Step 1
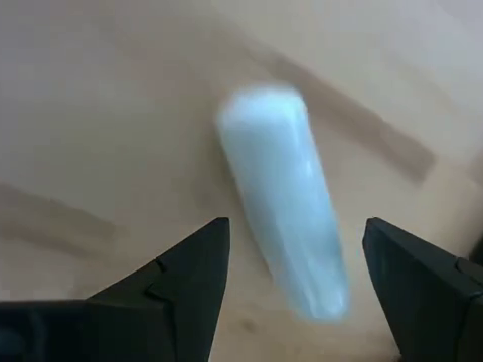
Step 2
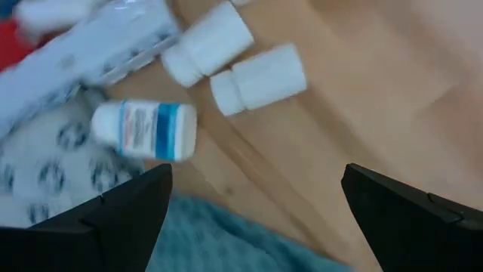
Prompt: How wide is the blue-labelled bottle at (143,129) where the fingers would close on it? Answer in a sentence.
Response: The blue-labelled bottle at (143,129) is roughly 1.9 in across.

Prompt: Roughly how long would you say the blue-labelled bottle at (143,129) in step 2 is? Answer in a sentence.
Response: The estimate for the length of the blue-labelled bottle at (143,129) in step 2 is 3.7 in.

